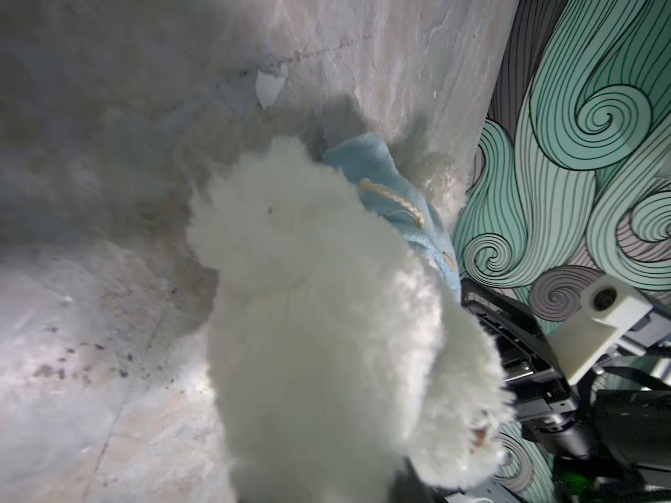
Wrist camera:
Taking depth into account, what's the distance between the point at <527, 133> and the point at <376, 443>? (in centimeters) ~71.6 cm
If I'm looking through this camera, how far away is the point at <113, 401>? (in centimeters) ~11.9 cm
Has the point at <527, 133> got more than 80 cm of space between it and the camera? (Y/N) N
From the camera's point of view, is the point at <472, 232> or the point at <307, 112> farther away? the point at <472, 232>
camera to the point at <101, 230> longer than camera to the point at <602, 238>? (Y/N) N
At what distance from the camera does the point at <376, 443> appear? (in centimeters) ~6.6 cm
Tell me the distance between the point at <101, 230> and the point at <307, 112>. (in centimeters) ~11.9 cm
